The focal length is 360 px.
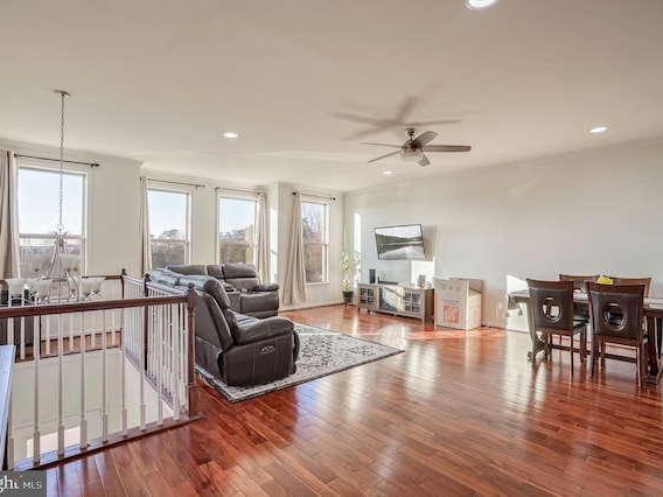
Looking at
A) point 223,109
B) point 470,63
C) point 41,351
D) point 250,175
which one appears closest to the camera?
point 470,63

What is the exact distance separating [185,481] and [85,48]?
9.78 ft

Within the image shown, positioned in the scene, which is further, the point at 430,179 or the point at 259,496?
the point at 430,179

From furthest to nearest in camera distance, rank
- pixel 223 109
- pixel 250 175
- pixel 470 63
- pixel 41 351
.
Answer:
pixel 250 175 → pixel 41 351 → pixel 223 109 → pixel 470 63

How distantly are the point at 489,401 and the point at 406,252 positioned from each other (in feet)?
14.4

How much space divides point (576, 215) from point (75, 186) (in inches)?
298

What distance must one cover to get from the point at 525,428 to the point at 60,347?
324 cm

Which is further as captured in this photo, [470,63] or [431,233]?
[431,233]

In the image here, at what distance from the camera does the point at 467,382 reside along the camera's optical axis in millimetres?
3584

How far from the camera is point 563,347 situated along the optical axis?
4.16m

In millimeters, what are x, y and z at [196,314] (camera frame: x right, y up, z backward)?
(-1352, -665, -3626)

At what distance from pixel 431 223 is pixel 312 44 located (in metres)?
5.06

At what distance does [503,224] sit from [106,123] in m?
5.90

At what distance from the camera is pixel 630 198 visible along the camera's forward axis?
4765mm

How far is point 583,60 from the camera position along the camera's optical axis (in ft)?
8.72

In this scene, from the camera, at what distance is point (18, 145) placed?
16.4ft

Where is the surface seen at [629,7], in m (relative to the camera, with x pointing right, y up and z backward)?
(1.78, 1.43, -2.08)

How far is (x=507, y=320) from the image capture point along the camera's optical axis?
597cm

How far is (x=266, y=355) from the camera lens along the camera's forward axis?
350cm

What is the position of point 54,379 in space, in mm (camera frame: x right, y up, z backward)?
(-3187, -1514, -4188)

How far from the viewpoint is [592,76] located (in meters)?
2.90

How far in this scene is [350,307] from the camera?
819 centimetres

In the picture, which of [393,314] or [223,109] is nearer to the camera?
[223,109]
